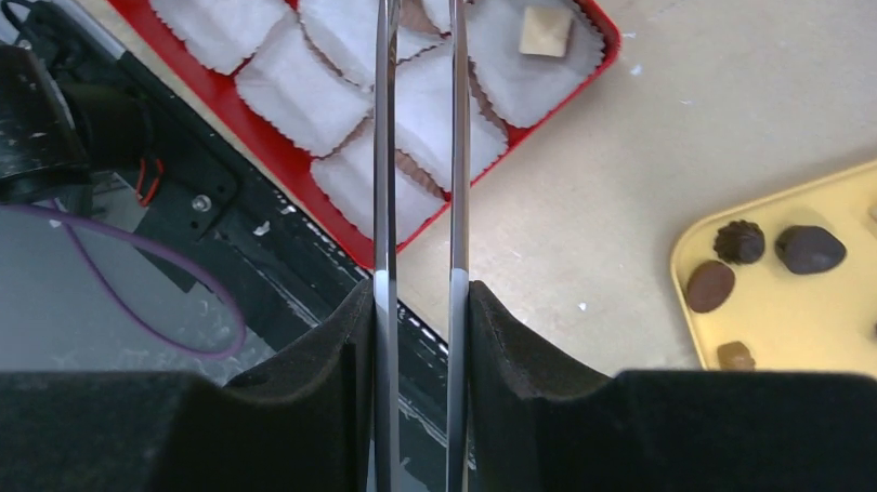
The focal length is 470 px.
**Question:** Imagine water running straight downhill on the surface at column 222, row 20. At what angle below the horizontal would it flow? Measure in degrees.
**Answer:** 9

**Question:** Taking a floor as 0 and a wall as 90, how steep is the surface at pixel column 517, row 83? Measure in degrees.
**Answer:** 3

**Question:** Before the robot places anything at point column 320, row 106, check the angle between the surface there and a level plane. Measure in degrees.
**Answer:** 7

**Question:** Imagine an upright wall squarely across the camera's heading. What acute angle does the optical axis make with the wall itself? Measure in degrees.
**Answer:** 20

